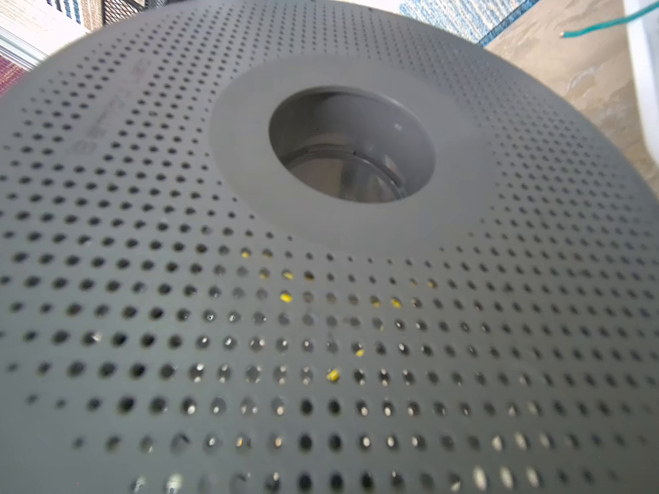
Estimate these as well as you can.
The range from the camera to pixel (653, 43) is 13.9 cm.
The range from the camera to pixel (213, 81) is 10.4 cm.
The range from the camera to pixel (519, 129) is 11.8 cm.
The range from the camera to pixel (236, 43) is 12.0 cm.
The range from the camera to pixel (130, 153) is 8.0 cm.
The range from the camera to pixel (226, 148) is 8.7 cm.
